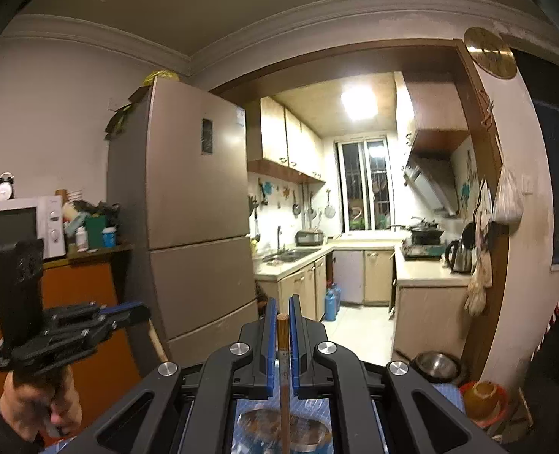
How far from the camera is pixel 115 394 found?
653 mm

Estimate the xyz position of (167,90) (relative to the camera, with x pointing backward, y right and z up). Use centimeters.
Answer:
(-75.7, -45.2, 56.5)

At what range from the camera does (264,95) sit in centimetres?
151.5

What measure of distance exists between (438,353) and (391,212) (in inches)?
89.32

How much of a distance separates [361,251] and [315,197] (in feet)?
3.583

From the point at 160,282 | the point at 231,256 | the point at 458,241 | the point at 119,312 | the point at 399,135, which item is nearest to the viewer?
the point at 119,312

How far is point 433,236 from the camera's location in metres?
1.610

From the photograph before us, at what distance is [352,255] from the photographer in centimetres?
274.1

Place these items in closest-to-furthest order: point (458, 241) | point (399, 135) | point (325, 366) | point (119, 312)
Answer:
point (325, 366) → point (119, 312) → point (458, 241) → point (399, 135)

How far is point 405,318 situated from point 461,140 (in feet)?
4.039

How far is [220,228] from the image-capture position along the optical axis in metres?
1.014

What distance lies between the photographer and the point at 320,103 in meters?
2.157

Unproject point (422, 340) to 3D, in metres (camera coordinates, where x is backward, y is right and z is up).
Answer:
(-1.132, 0.893, -0.690)

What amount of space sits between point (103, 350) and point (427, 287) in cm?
167.4

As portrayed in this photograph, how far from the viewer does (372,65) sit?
108.1 centimetres

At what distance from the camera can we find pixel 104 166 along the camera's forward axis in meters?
1.039

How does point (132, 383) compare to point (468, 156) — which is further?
point (468, 156)

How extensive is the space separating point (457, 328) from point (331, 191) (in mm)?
2535

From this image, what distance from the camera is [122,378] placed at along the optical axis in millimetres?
718

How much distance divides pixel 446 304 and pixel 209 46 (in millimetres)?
2432

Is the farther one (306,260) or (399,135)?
(399,135)

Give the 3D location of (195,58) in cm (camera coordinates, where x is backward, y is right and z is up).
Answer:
(-145.5, -68.2, 138.6)

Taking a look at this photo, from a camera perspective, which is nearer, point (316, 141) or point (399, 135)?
point (399, 135)
